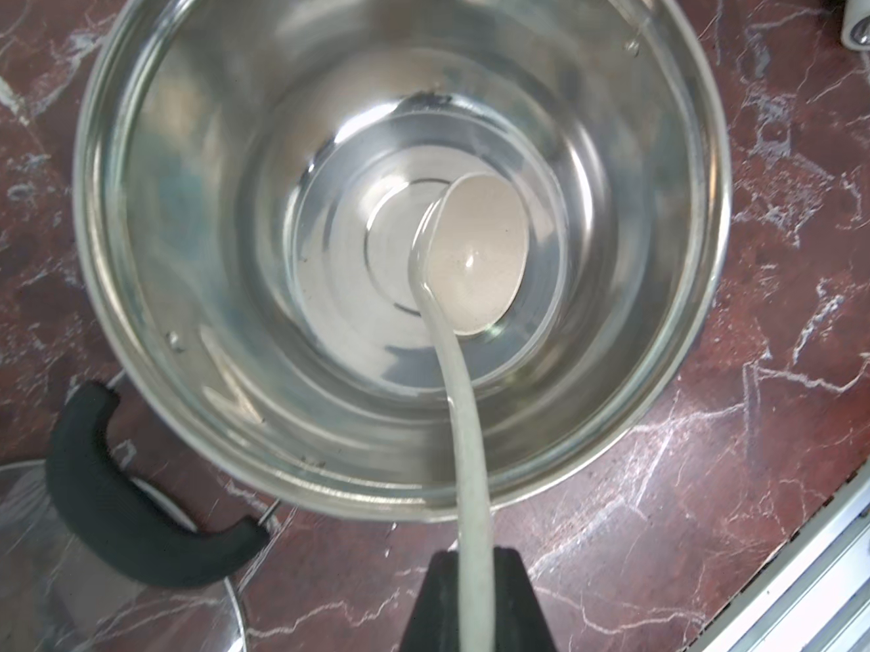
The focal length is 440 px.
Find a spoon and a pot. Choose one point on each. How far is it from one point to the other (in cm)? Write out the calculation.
Spoon: at (467, 259), depth ≈ 25.8 cm
Pot: at (327, 67), depth ≈ 24.3 cm
Difference across the image ≈ 12.4 cm
Depth difference = 25.8 - 24.3 = 1.5 cm
Distance = √(difference across the image² + depth difference²) = √(12.4² + 1.5²) = 12.5 cm
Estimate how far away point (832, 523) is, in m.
0.286
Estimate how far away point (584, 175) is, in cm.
26.3
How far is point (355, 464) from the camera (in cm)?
19.1
